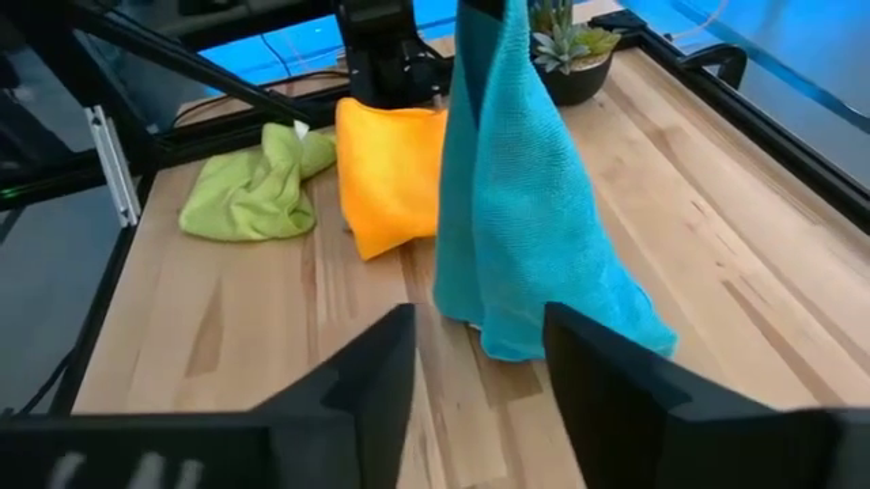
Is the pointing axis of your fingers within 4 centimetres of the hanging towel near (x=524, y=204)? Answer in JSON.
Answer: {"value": true}
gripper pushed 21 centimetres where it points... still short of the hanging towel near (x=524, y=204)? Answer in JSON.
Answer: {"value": false}
